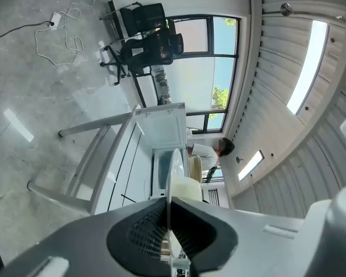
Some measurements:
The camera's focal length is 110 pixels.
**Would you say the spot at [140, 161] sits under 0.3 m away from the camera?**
nope

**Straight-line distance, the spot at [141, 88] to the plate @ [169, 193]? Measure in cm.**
My estimate is 286.7 cm.

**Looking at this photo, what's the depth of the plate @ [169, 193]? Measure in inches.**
Approximately 3.9 in.

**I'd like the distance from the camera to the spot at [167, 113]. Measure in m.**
0.466 m from the camera.

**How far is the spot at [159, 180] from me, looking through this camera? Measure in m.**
Close to 0.683 m.

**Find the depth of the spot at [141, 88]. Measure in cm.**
Looks like 251.3 cm.

